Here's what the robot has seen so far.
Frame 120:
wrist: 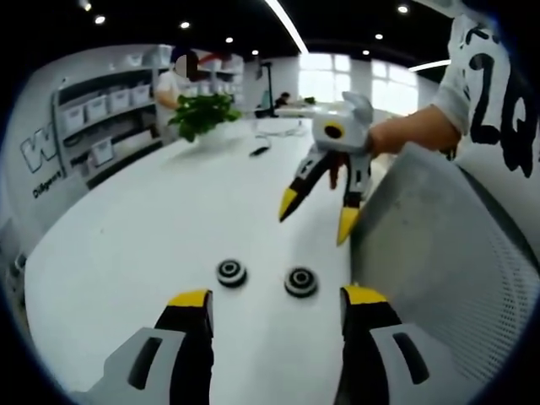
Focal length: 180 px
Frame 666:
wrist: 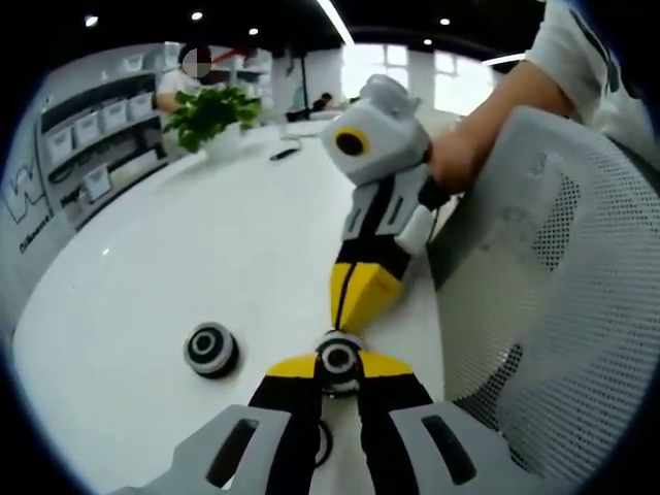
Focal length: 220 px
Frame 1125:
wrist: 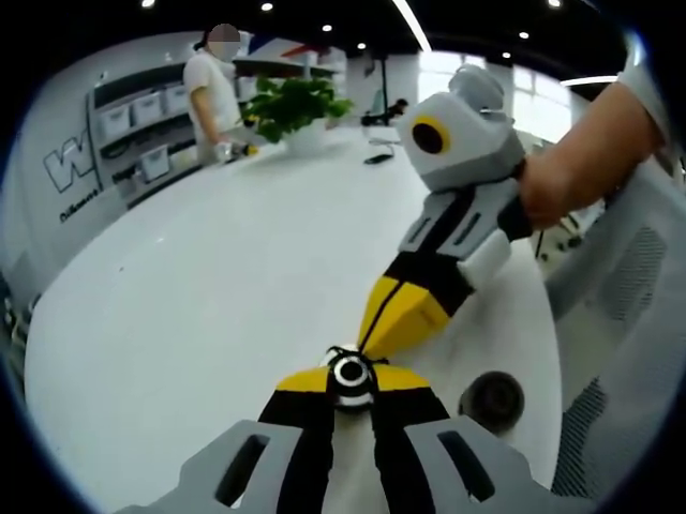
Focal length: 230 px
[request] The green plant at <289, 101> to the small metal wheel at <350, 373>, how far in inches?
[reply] ~28.2 inches
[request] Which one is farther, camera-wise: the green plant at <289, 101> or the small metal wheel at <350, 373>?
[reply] The farther one is the green plant.
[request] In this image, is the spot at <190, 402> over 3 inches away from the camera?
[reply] Yes
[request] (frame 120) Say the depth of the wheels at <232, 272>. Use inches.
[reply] Approximately 8.9 inches.
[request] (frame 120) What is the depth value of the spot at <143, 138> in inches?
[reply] Its depth is about 74.9 inches.
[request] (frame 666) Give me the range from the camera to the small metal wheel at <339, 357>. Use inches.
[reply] About 5.0 inches from the camera.
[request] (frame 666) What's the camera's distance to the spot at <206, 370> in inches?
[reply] Its depth is about 4.5 inches.
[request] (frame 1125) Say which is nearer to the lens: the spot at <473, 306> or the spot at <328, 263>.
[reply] It looks like the spot at <473, 306> is nearer.
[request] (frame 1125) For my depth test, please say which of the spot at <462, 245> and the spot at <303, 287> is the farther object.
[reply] The spot at <303, 287>, it's more distant.
